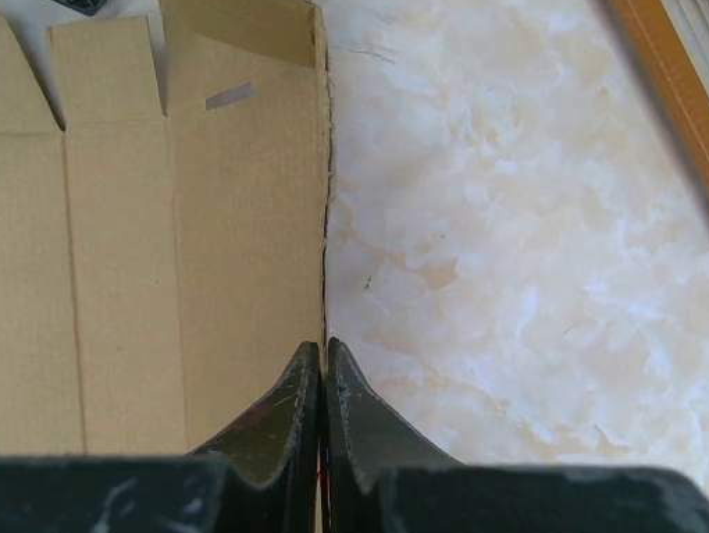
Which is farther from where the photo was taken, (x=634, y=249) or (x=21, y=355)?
(x=634, y=249)

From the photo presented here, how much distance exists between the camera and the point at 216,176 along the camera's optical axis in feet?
0.788

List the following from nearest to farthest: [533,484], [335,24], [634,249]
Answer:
[533,484], [335,24], [634,249]

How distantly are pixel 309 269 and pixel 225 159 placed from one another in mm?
61

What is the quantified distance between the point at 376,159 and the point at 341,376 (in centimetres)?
17.2

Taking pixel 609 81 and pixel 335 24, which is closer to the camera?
pixel 335 24

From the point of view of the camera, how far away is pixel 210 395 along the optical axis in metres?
0.241

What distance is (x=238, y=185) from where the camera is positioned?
0.792 feet

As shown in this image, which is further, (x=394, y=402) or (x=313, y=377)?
(x=394, y=402)

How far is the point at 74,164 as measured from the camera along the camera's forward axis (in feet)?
0.756

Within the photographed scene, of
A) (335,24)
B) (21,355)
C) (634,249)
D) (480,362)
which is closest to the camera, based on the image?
(21,355)

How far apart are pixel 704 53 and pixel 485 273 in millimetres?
178

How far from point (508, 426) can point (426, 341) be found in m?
0.066

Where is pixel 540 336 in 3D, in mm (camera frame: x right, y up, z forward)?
(99, -37, 291)

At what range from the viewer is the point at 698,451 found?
317mm

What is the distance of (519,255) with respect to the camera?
0.288 meters

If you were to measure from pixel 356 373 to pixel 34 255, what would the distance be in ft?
0.584

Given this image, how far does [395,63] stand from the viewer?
0.887 ft

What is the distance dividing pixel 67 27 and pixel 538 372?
0.277m

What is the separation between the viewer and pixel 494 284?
285 millimetres

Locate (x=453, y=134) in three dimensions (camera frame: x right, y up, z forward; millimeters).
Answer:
(50, 66, 278)

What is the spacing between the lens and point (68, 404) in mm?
231

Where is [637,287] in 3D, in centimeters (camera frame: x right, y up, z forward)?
(15.7, -1.2, 30.5)
